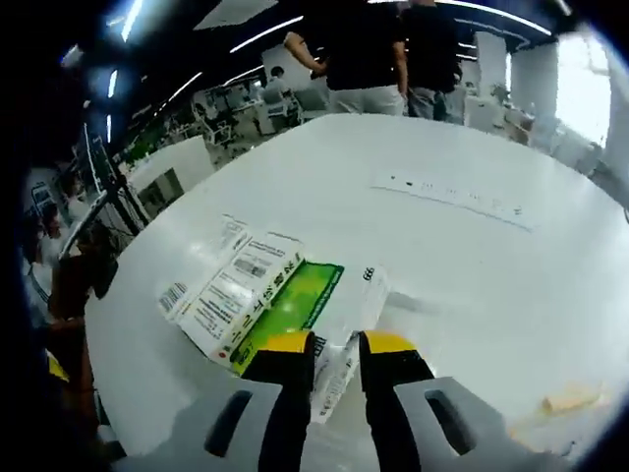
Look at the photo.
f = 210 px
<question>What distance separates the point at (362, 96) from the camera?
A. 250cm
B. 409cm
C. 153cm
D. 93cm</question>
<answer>D</answer>
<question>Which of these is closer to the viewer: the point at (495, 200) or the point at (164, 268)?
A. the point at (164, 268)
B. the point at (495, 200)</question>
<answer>A</answer>
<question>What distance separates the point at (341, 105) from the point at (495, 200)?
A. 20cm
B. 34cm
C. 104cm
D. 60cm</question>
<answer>C</answer>
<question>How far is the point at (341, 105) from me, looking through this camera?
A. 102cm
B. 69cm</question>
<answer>A</answer>
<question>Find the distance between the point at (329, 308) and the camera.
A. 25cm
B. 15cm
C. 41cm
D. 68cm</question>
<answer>B</answer>
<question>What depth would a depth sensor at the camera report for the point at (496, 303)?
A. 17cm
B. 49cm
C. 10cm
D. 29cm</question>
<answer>A</answer>
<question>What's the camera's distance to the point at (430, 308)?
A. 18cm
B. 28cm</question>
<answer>A</answer>
